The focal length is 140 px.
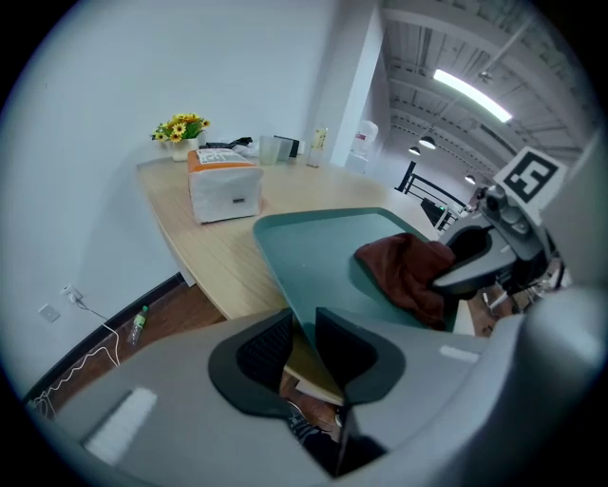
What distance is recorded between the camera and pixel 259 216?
21.5 cm

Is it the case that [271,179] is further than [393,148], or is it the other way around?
[393,148]

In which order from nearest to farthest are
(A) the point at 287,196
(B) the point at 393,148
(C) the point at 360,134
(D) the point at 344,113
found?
(A) the point at 287,196, (D) the point at 344,113, (C) the point at 360,134, (B) the point at 393,148

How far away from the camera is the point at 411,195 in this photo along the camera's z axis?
318.4 cm

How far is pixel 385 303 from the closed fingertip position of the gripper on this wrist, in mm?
87

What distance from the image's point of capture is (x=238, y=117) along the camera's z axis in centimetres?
57.7

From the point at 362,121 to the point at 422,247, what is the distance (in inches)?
84.35

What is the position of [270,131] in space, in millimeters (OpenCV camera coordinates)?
(-214, -709, 790)

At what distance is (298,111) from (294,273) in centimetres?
124.7

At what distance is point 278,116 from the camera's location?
76.7cm

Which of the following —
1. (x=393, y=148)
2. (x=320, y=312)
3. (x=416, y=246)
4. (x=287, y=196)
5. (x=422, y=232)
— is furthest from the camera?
(x=393, y=148)

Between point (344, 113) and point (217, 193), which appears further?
point (344, 113)

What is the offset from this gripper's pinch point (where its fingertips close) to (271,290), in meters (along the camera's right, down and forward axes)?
(-0.038, -0.007, 0.018)

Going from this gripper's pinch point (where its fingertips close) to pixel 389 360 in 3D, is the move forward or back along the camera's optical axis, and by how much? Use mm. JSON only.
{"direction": "back", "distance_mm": 72}

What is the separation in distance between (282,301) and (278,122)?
1094 millimetres

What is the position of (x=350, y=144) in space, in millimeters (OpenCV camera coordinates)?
(532, -1099, 1411)

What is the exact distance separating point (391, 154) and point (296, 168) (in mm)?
5056

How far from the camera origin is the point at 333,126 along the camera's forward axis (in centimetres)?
107.4

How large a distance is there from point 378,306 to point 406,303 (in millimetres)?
34

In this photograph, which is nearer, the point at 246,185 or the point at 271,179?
the point at 246,185

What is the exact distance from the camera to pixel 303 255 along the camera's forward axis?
170 mm

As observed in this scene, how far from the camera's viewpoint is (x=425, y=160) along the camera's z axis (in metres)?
3.402

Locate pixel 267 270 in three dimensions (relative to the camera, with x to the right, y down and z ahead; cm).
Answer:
(-3.7, 3.1, 14.4)

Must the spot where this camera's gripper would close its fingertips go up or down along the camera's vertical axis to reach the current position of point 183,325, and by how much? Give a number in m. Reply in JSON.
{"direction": "down", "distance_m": 0.454}

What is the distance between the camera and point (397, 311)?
0.429ft

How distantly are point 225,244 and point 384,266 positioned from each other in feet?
0.626

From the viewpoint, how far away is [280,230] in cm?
19.6
